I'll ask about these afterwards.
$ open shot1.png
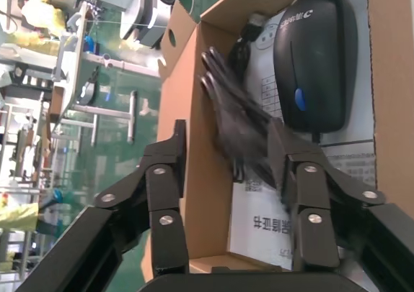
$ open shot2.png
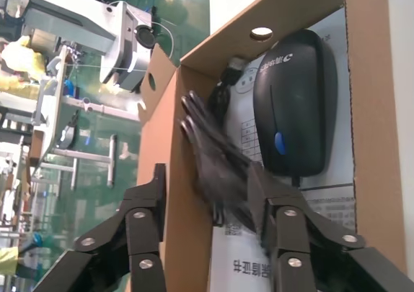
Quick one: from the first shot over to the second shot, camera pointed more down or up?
Up.
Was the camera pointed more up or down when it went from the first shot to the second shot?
Up.
